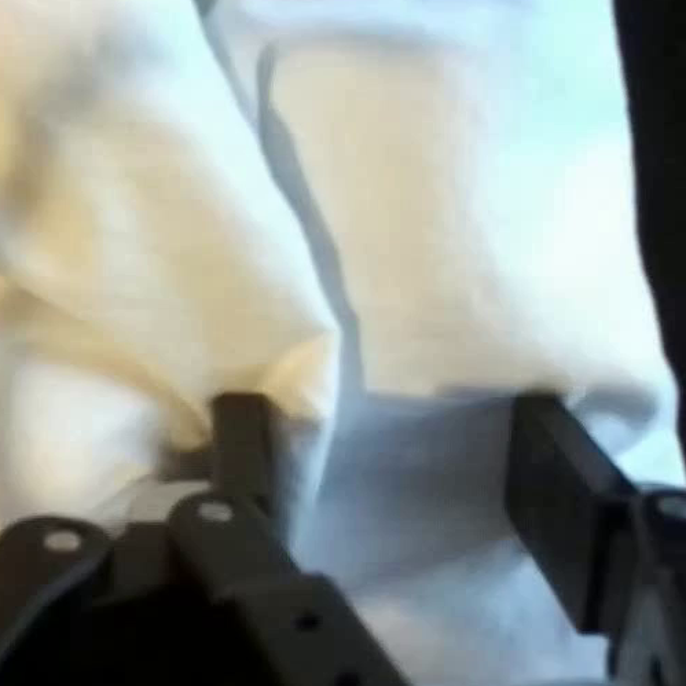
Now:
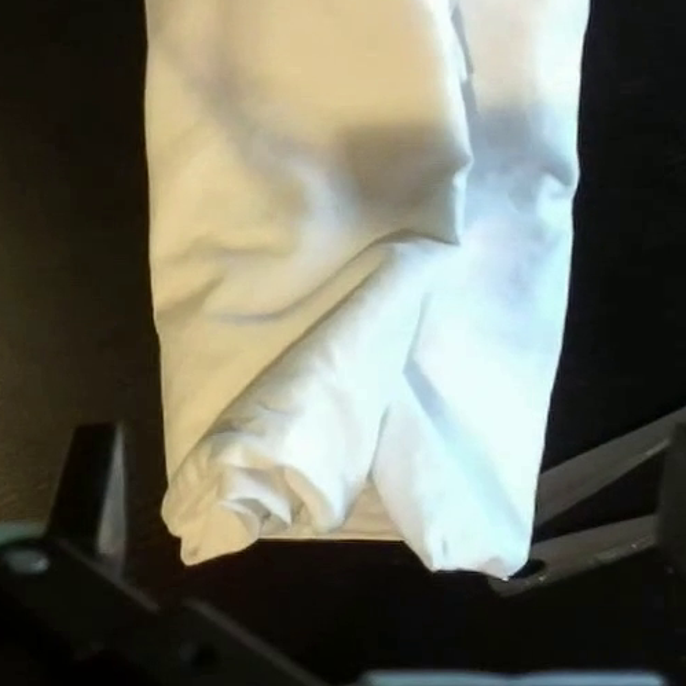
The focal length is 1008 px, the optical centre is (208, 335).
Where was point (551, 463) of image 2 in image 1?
out of view
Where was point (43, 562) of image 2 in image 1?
on the gripper
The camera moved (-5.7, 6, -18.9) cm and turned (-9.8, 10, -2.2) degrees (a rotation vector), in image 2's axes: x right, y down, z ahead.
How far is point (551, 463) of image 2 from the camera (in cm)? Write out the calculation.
Same point in image 1: out of view, so can't triangulate
Depth by eye ≈ 41.0 cm
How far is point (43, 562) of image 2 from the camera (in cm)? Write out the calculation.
Same point in image 1: it moves with the camera, so can't triangulate
Depth by eye ≈ 11.5 cm
